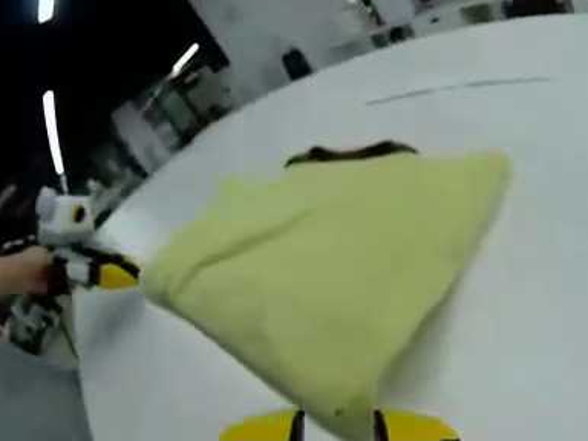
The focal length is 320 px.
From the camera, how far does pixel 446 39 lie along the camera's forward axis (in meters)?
0.706

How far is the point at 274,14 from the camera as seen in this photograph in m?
2.656

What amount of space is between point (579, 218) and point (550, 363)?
0.091 meters

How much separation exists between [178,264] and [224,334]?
5.12 inches

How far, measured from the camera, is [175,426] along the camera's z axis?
0.587 ft

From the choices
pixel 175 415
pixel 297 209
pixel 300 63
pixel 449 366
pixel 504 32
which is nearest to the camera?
pixel 449 366

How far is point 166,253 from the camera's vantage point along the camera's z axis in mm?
359

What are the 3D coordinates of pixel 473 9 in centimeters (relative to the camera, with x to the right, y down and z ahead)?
(121.9, -163.3, 176.5)

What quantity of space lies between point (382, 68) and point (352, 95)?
7.27 inches

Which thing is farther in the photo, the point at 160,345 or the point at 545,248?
the point at 160,345

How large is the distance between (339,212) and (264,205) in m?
0.100

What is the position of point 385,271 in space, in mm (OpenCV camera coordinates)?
(48, 27, 166)

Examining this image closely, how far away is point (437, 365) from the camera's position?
121mm

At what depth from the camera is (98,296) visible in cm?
55.8

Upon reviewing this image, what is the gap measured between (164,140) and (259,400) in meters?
5.758

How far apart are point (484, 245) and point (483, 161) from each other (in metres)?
0.081

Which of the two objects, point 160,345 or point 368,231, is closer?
point 368,231

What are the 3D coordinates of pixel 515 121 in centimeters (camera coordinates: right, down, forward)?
(19.4, -9.9, 23.7)

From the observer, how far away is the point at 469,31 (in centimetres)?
69.6

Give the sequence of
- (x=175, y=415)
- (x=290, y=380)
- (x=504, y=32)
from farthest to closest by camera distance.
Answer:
(x=504, y=32) → (x=175, y=415) → (x=290, y=380)

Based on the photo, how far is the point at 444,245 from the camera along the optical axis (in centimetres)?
16.4

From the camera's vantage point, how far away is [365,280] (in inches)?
6.59

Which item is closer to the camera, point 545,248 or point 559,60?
point 545,248
